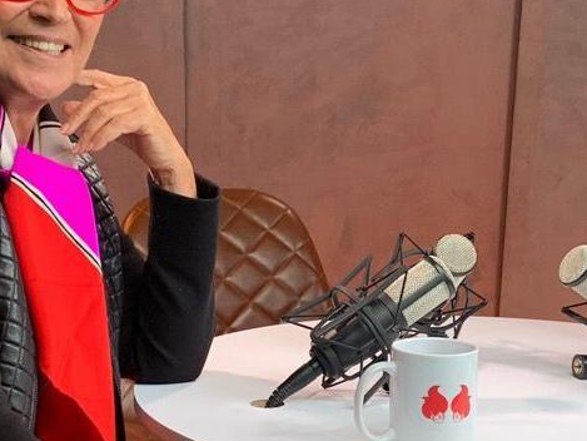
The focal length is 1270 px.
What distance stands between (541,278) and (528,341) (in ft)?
4.65

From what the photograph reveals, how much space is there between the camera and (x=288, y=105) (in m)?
3.29

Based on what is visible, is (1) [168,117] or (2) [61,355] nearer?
(2) [61,355]

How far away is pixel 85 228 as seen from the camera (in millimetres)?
1515

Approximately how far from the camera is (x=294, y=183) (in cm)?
333

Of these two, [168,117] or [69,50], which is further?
[168,117]

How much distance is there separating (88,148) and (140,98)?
0.11 metres

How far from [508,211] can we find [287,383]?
6.42 feet

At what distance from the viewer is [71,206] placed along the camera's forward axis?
59.1 inches

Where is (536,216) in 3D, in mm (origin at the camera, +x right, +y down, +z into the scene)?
(658, -12, 3404)

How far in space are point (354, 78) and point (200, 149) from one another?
0.45 meters

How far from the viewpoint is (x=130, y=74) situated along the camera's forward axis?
3131 millimetres

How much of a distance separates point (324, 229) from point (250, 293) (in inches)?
25.2

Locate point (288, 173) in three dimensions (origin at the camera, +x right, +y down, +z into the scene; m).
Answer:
(-0.01, -0.12, 3.32)

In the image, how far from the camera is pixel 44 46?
5.08 feet

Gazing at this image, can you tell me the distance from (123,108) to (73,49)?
12 cm

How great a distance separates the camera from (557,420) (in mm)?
1538

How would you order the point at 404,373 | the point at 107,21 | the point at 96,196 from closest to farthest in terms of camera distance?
the point at 404,373 → the point at 96,196 → the point at 107,21

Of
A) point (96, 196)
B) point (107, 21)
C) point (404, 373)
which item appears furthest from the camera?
point (107, 21)

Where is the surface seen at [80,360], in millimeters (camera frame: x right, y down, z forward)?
(-242, 160, 1481)

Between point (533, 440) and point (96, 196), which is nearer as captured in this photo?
point (533, 440)

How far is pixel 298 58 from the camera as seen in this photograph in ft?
10.7

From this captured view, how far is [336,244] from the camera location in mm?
3390
